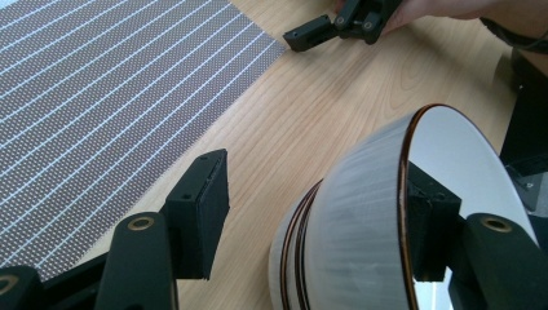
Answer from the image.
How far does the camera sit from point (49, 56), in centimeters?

18.4 cm

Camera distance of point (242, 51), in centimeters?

23.3 cm

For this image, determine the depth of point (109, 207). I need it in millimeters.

168 mm

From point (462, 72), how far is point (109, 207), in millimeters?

369 mm

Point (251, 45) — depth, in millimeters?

238 mm

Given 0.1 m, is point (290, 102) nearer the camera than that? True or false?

false

